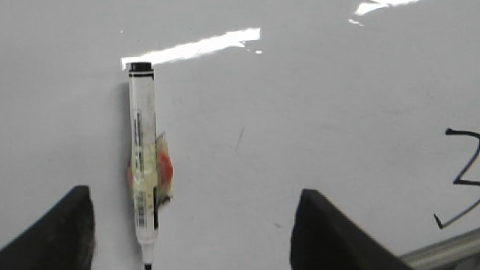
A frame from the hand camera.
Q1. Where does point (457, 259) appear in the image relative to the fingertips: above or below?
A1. below

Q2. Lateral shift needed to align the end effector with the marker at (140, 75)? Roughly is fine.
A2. 3 centimetres left

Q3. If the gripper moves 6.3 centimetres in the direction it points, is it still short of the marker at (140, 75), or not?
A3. yes

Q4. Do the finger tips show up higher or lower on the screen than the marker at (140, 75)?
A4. lower

